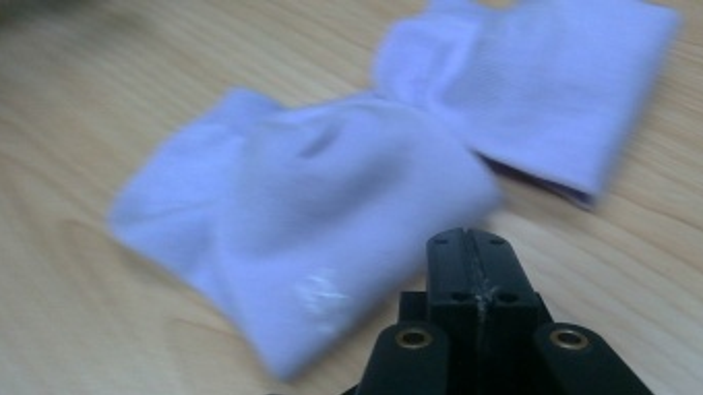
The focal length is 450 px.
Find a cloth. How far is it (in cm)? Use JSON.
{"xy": [286, 203], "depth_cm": 13.4}
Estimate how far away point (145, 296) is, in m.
0.140
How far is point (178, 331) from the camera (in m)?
0.134
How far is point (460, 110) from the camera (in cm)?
15.6
